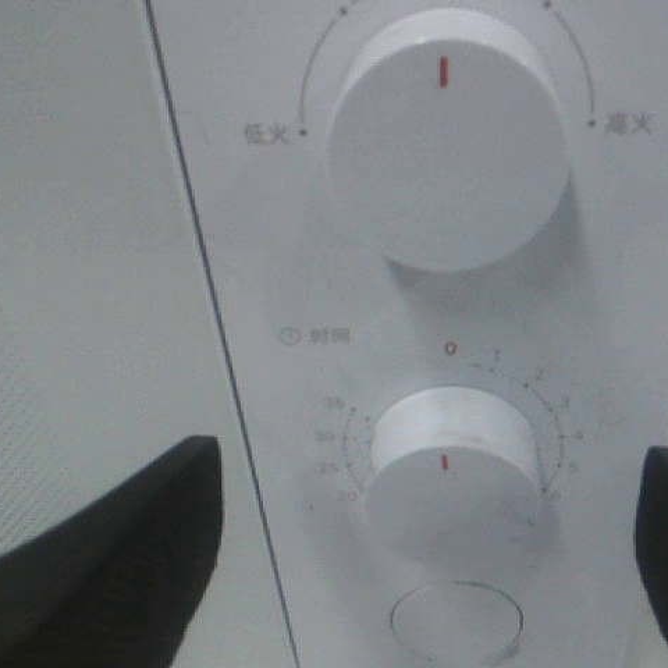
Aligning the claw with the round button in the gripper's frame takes 6 mm to the right and 74 mm down.
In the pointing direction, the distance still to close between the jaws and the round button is 44 mm.
